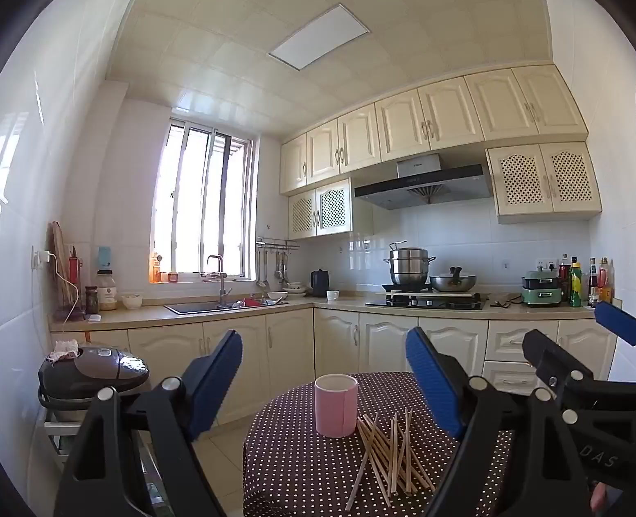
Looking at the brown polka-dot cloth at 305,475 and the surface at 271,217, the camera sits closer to the brown polka-dot cloth at 305,475.
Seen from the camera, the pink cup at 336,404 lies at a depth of 0.4 m.
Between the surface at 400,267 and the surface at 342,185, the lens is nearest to the surface at 400,267.
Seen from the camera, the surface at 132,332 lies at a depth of 0.9 m.
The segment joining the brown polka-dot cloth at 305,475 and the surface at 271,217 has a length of 2.2 m.
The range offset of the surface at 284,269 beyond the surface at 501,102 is 1.3 m.
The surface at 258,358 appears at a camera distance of 1.5 m.
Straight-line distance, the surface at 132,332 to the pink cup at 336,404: 1.1 m.
